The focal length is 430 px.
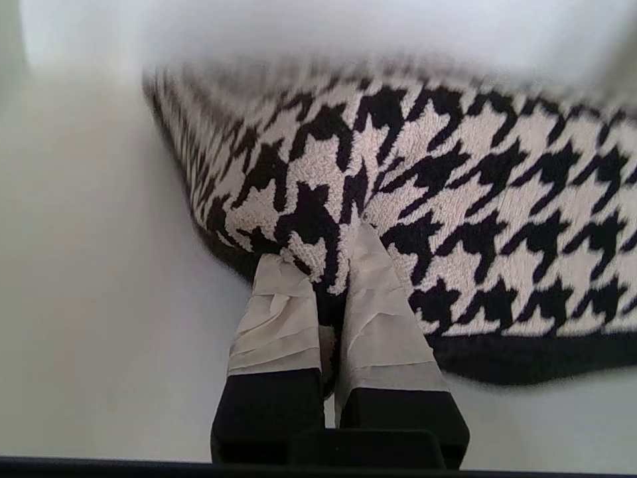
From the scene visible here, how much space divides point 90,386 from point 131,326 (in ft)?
0.147

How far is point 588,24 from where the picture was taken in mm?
523

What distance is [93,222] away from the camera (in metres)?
0.284

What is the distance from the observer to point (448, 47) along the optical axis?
0.510 meters

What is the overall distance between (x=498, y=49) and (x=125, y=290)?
0.491 meters

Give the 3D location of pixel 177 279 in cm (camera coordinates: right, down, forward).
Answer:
(-9.9, 2.8, 29.3)

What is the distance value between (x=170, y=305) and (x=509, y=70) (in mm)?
493

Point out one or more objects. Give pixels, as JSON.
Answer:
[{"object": "cushion", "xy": [449, 218]}]

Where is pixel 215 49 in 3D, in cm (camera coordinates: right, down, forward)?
(-11.3, -20.8, 46.5)

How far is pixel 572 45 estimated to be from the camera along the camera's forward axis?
1.769ft

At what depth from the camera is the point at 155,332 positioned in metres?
0.260

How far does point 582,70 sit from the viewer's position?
1.868 ft

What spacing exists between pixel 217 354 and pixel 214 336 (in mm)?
14

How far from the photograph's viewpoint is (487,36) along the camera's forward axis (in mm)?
509

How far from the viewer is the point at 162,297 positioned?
28.0cm
